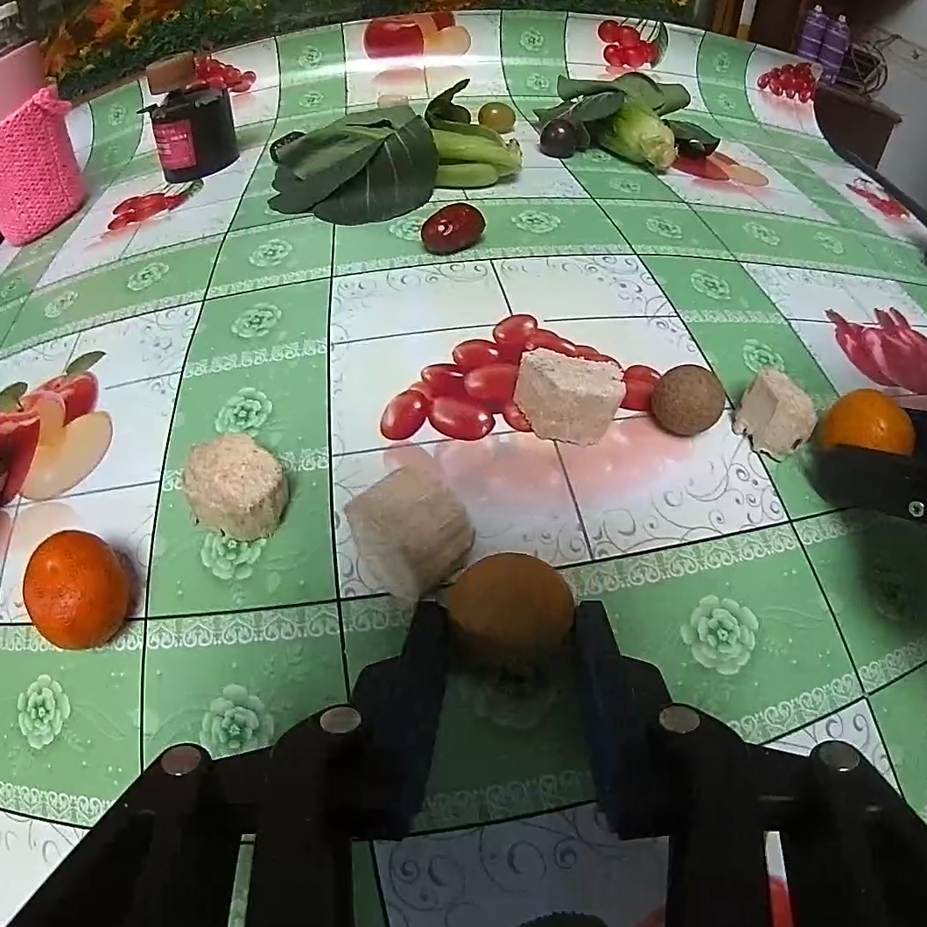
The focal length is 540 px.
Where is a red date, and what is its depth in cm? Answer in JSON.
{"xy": [451, 227], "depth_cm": 20.8}
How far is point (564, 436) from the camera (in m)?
0.16
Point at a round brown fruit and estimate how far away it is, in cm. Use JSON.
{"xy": [509, 608], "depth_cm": 11.1}
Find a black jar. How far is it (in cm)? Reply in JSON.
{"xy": [193, 132], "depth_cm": 24.8}
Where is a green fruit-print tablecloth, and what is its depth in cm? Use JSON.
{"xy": [254, 324], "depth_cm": 18.8}
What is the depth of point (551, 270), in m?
0.22
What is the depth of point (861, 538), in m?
0.15
